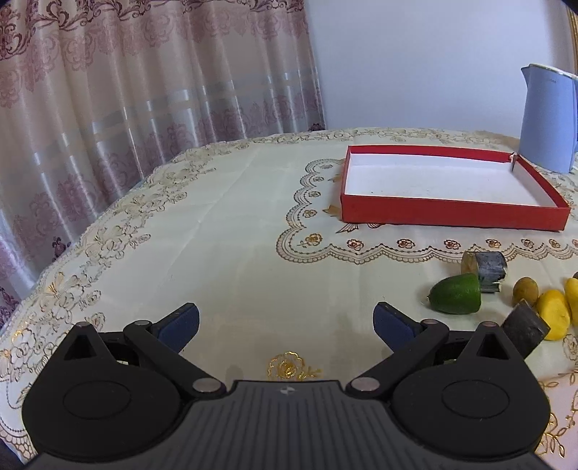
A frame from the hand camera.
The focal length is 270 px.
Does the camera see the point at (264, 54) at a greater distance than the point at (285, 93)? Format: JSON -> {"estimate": false}
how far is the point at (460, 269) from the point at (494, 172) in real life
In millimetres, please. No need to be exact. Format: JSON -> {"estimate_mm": 273}
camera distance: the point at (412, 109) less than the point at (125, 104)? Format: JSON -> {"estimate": false}
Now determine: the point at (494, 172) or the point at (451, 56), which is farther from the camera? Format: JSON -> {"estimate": "point at (451, 56)"}
